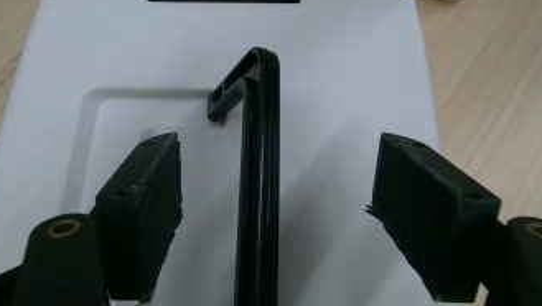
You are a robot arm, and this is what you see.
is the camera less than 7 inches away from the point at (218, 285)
yes

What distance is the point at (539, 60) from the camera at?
7.2 inches

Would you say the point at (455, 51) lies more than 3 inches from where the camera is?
yes

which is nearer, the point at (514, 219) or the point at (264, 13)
the point at (514, 219)

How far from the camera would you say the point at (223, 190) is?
5.3 inches

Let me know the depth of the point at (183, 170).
5.3 inches

